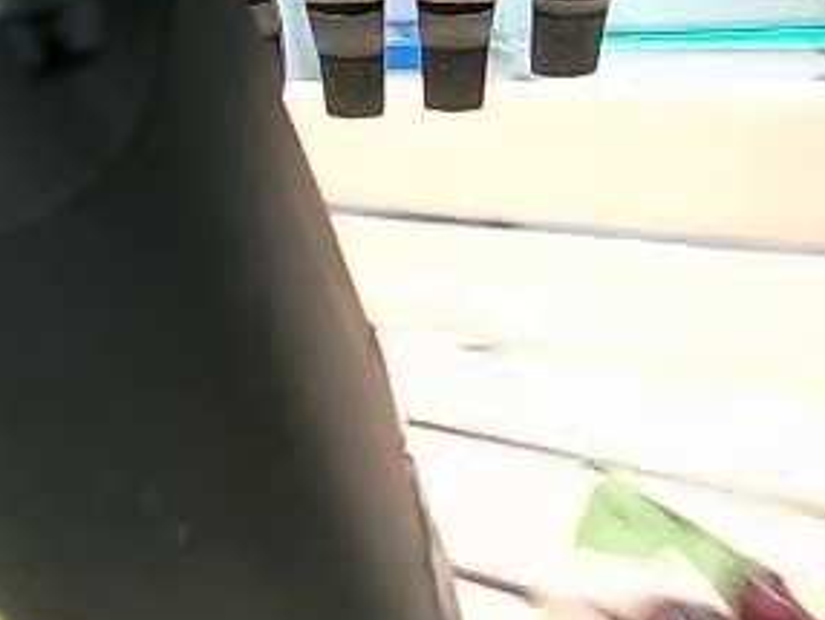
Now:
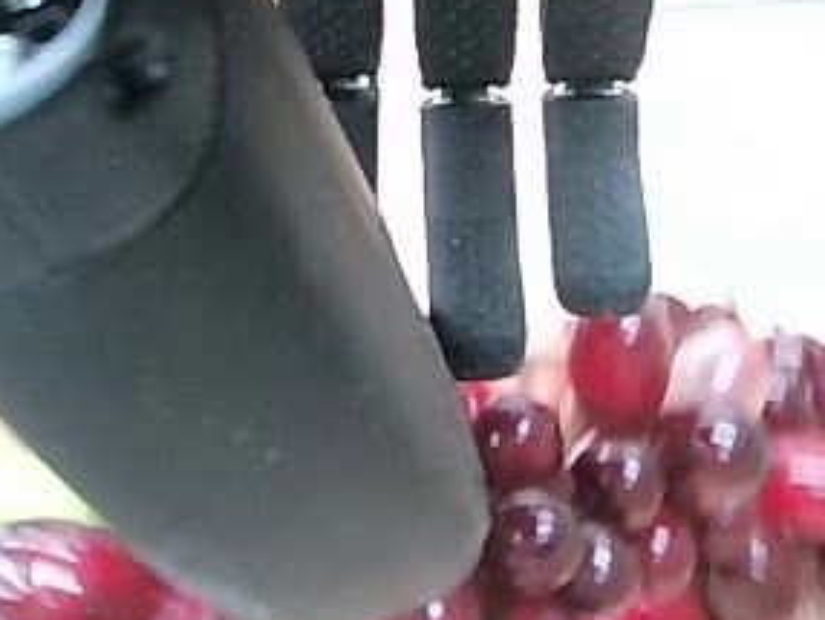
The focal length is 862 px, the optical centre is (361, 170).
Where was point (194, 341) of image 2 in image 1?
on the gripper
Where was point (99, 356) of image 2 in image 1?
on the gripper
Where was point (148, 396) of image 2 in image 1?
on the gripper
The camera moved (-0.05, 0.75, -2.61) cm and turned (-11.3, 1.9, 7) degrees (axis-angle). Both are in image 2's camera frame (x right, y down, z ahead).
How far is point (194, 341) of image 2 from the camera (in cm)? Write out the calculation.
Match in image 1: it moves with the camera, so can't triangulate
Depth ≈ 6.1 cm
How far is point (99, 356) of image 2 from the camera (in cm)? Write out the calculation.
Match in image 1: it moves with the camera, so can't triangulate
Depth ≈ 6.0 cm
